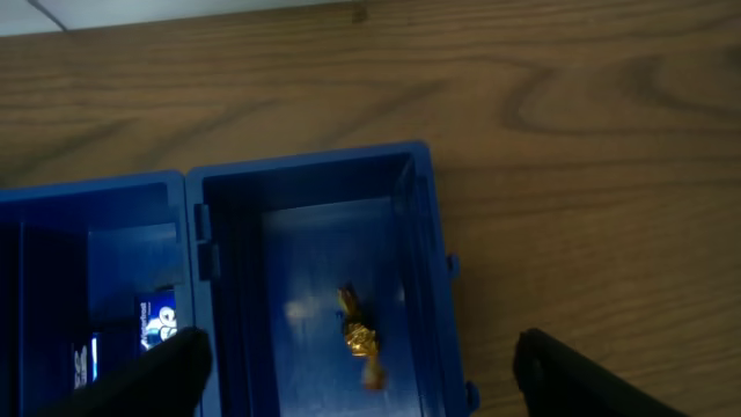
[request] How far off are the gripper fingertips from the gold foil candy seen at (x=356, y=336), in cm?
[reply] 11.8 cm.
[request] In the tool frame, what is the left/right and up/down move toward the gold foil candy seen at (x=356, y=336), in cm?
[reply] Left: 0.9 cm / down: 8.6 cm.
